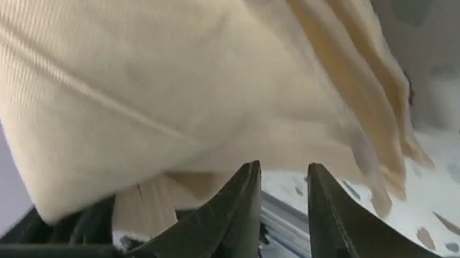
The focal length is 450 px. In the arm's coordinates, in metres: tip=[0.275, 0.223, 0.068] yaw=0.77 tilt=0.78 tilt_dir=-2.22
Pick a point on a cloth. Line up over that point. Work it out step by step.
Cloth: pixel (168, 30)
Where the gripper would land: (335, 125)
Gap right in the picture: about -0.047 m
Gap up in the picture: about 0.036 m
Picture right, in the arm's axes = (cos(yaw), sin(yaw)) = (cos(0.77), sin(0.77)) = (0.718, 0.696)
Picture up, in the arm's axes = (-sin(yaw), cos(yaw)) = (-0.696, 0.718)
Move = gap right * picture right + gap up * picture up = -0.047 * (0.718, 0.696) + 0.036 * (-0.696, 0.718) = (-0.059, -0.007) m
Goal = tip + move = (0.275, 0.223) + (-0.059, -0.007) = (0.216, 0.216) m
Length of the move = sqrt((-0.059)^2 + (-0.007)^2) = 0.059 m
Already lined up (within 0.02 m)? 0.059 >= 0.02, so no
